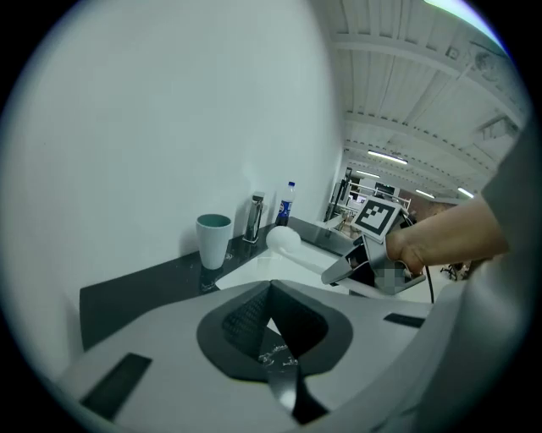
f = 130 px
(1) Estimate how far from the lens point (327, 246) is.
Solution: 0.660m
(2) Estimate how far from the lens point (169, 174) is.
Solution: 0.246m
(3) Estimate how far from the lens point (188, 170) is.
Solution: 0.284m
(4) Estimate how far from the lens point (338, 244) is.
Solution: 0.720m
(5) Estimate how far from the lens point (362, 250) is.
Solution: 0.200m
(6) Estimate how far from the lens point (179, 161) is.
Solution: 0.255m
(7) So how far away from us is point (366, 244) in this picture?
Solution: 0.181m
